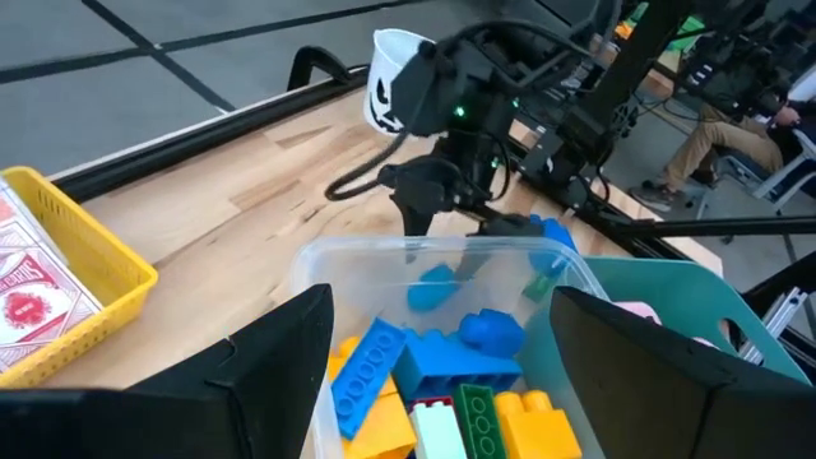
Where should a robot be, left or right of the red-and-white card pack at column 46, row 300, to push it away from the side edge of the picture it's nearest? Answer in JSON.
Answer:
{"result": "left"}
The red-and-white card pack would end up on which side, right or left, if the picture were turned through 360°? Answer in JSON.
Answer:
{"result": "left"}
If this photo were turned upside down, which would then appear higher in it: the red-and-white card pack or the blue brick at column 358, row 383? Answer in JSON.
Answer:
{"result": "the blue brick"}
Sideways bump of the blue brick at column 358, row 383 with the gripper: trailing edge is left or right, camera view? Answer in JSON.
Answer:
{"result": "right"}
